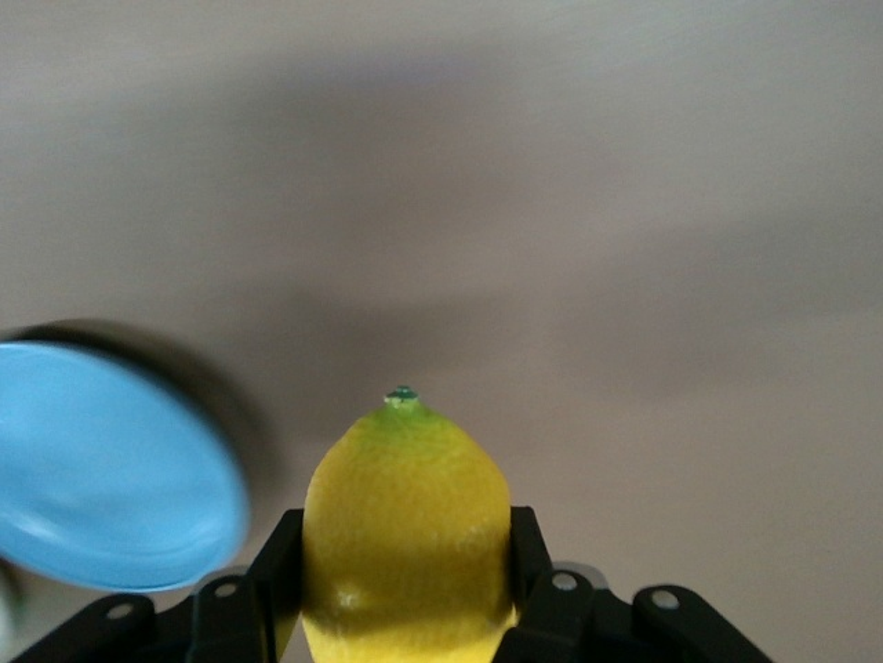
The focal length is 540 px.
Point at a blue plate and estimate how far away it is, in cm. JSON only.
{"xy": [124, 496], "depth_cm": 34.1}
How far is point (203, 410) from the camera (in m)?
0.315
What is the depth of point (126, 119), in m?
0.237
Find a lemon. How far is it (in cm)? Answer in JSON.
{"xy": [406, 507], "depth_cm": 13.1}
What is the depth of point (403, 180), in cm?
24.1
